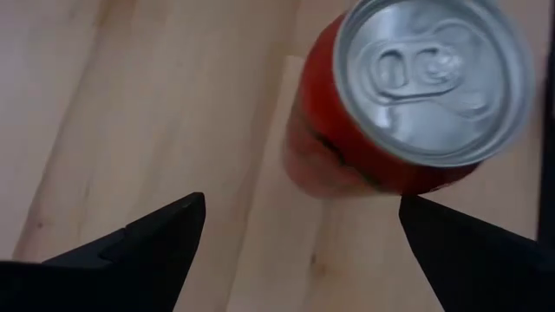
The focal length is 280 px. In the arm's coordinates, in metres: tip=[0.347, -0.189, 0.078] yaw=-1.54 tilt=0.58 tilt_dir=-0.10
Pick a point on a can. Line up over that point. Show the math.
Can: at (414, 92)
Where the gripper would land: (284, 214)
Error right in the image ≈ 0.022 m
Error up in the image ≈ 0.027 m
Image right, in the arm's axes = (cos(yaw), sin(yaw)) = (cos(-1.54), sin(-1.54)) = (0.031, -1.000)
Image up, in the arm's axes = (-sin(yaw), cos(yaw)) = (1.000, 0.031)
Move = error right × image right + error up × image up = 0.022 × (0.031, -1.000) + 0.027 × (1.000, 0.031) = (0.028, -0.021) m
Target = tip + move = (0.347, -0.189) + (0.028, -0.021) = (0.375, -0.210) m
Length of the move = √(0.028² + (-0.021)²) = 0.035 m
Lined up before moving (within 0.02 m)? 0.035 ≥ 0.02, so no
